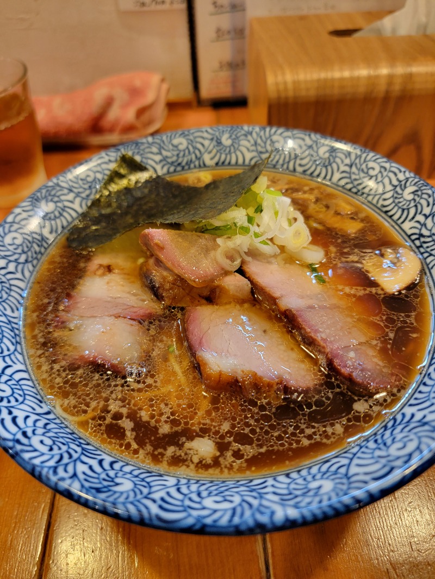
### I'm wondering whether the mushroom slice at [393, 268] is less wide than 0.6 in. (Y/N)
N

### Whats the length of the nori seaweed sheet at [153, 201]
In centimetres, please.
roughly 11.0 cm

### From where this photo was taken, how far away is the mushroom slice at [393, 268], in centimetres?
roughly 31.6 cm

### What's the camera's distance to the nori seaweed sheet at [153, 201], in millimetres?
roughly 349 mm

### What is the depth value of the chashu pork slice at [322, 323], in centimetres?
roughly 29.1 cm

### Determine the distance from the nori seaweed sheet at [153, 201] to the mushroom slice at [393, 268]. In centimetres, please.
roughly 13.6 cm

